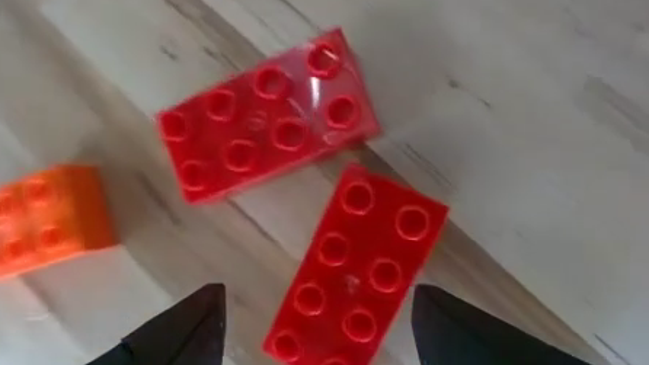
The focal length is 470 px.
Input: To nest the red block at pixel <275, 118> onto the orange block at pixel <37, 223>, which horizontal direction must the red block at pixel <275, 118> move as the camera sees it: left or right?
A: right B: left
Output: B
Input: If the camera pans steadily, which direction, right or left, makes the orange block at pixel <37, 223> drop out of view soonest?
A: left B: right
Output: B
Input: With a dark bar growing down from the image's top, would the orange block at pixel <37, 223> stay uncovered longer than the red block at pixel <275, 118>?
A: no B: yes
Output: B
